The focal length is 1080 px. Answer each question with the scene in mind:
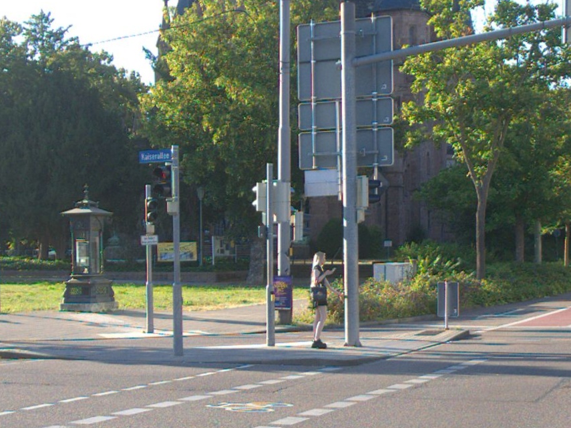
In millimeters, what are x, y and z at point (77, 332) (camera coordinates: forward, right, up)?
(26522, -5091, -2784)

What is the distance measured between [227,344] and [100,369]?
5.59 meters

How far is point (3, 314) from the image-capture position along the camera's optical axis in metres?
31.1

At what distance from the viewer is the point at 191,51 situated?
53047mm

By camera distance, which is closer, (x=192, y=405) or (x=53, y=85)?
(x=192, y=405)

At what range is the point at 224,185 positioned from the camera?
56340 millimetres

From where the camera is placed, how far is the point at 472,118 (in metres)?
45.5

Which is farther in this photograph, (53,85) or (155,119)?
(53,85)

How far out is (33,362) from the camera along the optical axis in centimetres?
1802

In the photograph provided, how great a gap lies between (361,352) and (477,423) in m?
9.09

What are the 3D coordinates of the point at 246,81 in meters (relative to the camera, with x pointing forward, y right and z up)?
(53.14, -1.92, 6.19)

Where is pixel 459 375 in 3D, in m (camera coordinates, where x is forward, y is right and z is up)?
(15.03, 2.46, -2.17)

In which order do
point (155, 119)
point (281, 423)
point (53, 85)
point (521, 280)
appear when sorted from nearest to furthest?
point (281, 423), point (521, 280), point (155, 119), point (53, 85)

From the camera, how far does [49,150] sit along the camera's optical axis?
62744 mm

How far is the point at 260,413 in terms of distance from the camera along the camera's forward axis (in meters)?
11.1

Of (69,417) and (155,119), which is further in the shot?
(155,119)

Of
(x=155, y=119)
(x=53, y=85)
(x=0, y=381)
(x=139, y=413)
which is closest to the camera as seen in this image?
(x=139, y=413)

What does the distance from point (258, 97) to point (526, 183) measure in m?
13.1

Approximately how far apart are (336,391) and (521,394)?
7.38ft

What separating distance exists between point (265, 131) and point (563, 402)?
137ft

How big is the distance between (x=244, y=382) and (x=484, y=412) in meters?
4.29

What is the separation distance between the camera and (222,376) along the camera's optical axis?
15241mm

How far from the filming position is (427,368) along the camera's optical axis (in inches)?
640
